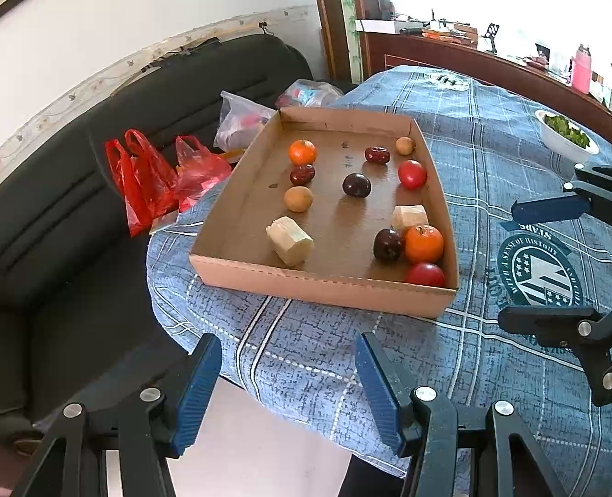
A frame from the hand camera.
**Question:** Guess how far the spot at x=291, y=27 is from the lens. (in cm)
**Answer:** The z-distance from the camera to the spot at x=291, y=27 is 122.8 centimeters.

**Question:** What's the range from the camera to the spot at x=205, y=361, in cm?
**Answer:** The spot at x=205, y=361 is at a depth of 9.1 centimeters.

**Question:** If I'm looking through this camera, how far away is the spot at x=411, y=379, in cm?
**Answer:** Relative to the camera, the spot at x=411, y=379 sits at a depth of 8.2 centimeters.

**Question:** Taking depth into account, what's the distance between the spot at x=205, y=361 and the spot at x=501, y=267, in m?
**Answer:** A string stretched from the spot at x=205, y=361 to the spot at x=501, y=267 would measure 0.258 meters.

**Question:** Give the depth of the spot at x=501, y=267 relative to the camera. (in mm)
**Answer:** Relative to the camera, the spot at x=501, y=267 sits at a depth of 222 millimeters.

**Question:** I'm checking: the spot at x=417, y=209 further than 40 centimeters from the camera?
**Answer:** No.

